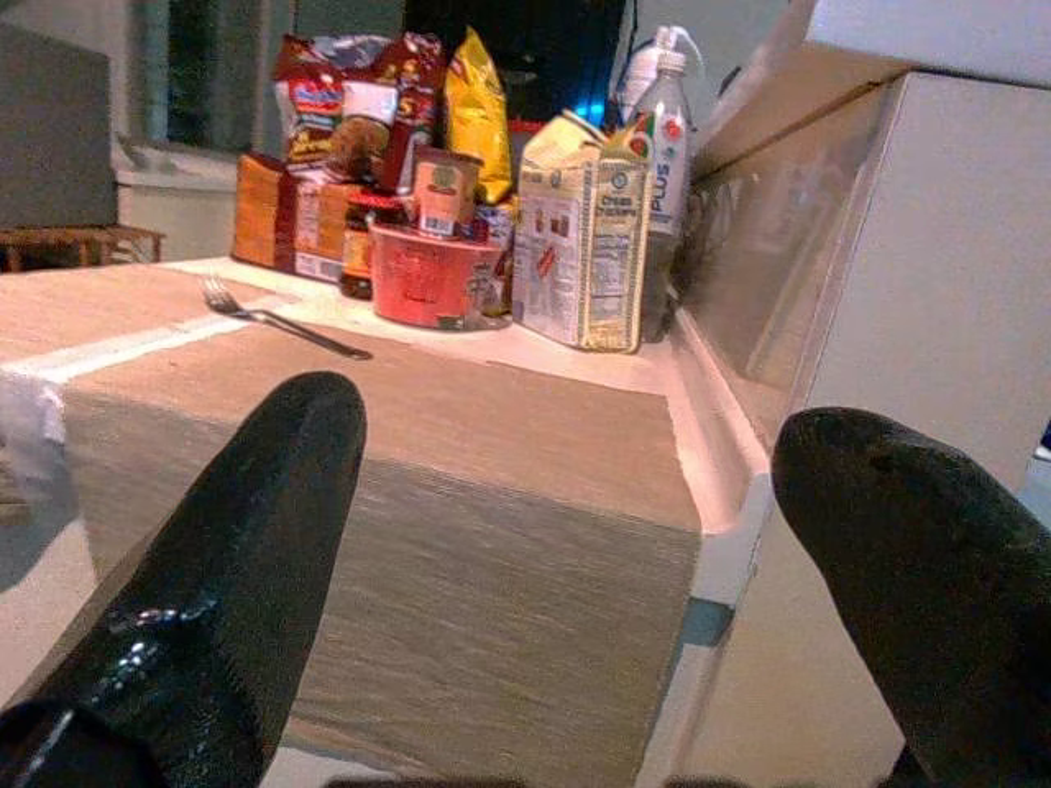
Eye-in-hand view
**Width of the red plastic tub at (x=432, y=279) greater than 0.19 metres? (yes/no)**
No.

